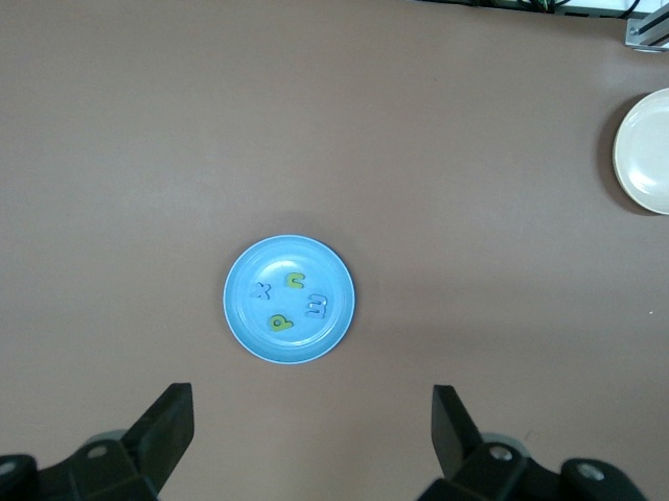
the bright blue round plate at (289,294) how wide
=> 7.9 inches.
